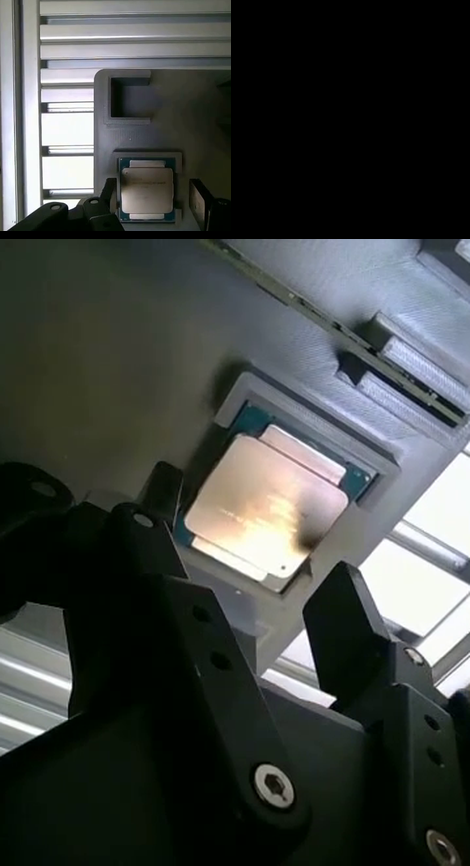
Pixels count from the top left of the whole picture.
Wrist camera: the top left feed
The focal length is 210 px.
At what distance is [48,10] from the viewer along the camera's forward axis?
201 millimetres

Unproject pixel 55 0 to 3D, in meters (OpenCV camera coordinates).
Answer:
(-0.054, -0.105, 0.201)

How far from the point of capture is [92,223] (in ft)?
0.279

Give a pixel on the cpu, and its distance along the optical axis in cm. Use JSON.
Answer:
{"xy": [146, 190], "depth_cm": 16.9}

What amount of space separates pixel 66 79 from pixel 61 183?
0.095 metres

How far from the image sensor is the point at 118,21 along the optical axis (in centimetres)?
19.7

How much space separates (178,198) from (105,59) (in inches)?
5.52

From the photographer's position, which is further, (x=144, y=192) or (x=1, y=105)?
(x=1, y=105)

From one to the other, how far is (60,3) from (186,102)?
0.145 metres

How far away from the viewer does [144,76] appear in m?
0.149

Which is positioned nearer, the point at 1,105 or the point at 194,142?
the point at 194,142

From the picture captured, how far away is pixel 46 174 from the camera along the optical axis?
0.200m

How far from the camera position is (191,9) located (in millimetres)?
188

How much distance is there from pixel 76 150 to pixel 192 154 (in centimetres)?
10.5

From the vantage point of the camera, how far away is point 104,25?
0.641ft

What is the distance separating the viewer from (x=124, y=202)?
17.1cm

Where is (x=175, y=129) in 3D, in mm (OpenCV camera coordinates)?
(52, 13, 181)
